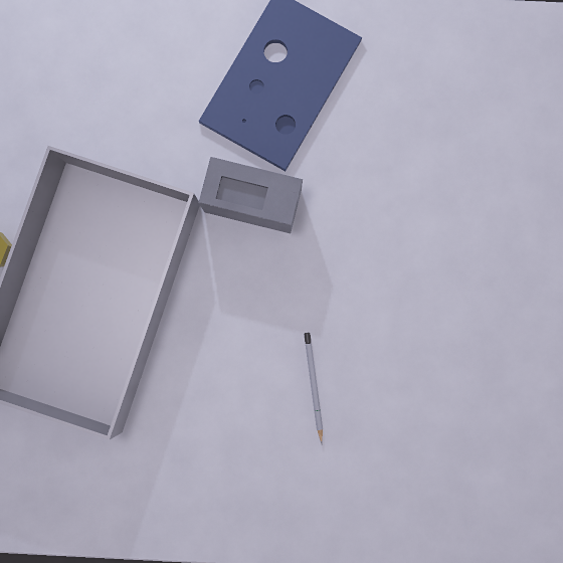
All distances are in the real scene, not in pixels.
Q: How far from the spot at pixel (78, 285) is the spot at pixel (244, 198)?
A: About 8.5 in
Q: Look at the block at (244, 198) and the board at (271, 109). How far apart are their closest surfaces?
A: About 0.7 in
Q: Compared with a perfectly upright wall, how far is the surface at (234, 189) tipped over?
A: About 90°
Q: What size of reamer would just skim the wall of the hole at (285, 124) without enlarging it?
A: About 0.9 in
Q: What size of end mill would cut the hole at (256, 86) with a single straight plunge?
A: About 0.7 in
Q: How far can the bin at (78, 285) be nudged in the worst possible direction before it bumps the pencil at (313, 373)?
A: About 6.2 in
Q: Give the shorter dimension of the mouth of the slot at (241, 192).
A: About 1.0 in
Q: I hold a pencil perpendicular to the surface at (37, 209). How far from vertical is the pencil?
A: About 90°
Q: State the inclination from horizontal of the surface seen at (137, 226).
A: About 0°
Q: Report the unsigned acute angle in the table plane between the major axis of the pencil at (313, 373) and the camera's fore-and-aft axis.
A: About 8°
